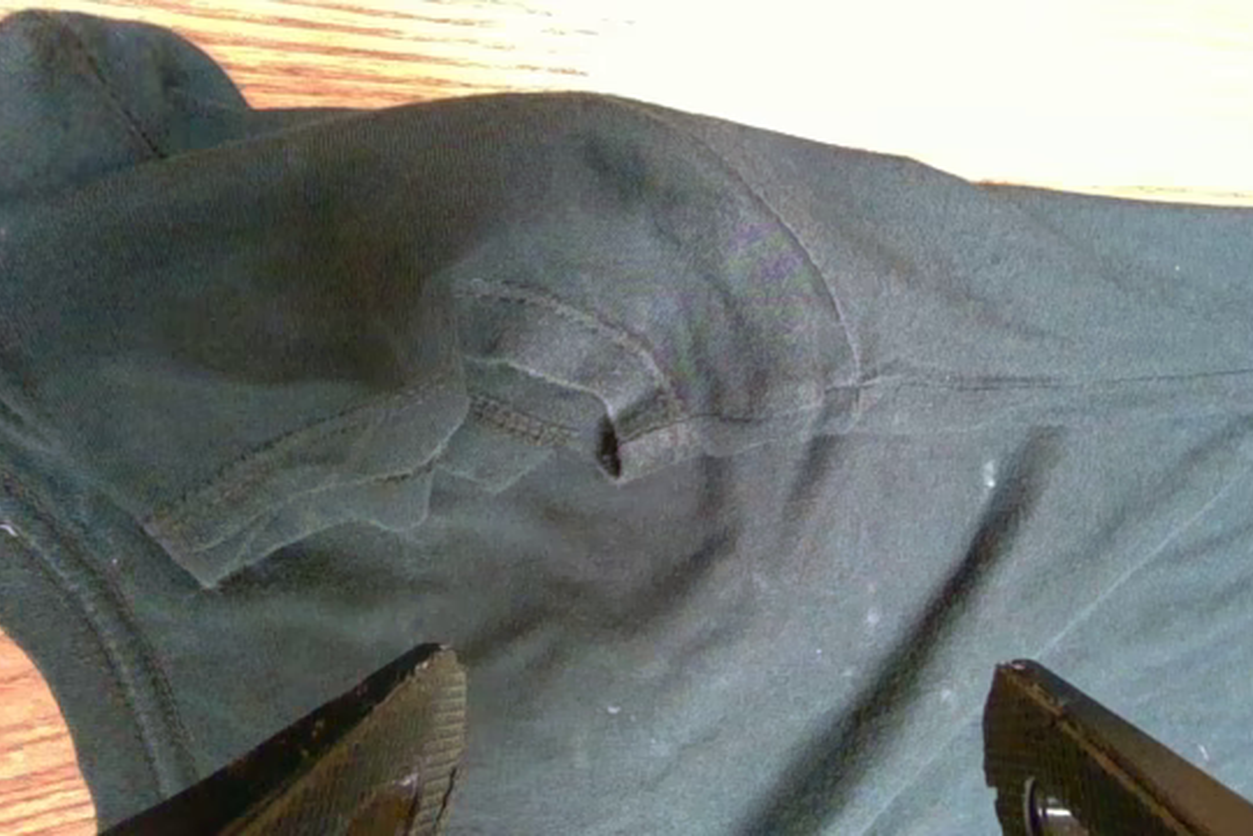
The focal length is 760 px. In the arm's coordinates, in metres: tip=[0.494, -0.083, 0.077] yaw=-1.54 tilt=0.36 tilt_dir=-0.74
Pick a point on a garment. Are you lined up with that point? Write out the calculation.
Garment: at (648, 398)
Going straight down, the gripper lands at: (636, 496)
Gap right in the image ≈ 0.004 m
Gap up in the image ≈ 0.023 m
Image right, in the arm's axes = (cos(yaw), sin(yaw)) = (cos(-1.54), sin(-1.54)) = (0.031, -1.000)
Image up, in the arm's axes = (-sin(yaw), cos(yaw)) = (1.000, 0.031)
Move = gap right · image right + gap up · image up = 0.004 · (0.031, -1.000) + 0.023 · (1.000, 0.031) = (0.023, -0.003) m
New position = tip + move = (0.494, -0.083) + (0.023, -0.003) = (0.517, -0.086) m
Length of the move = √(0.023² + (-0.003)²) = 0.023 m
Lined up (within 0.02 m)? 0.023 ≥ 0.02, so no
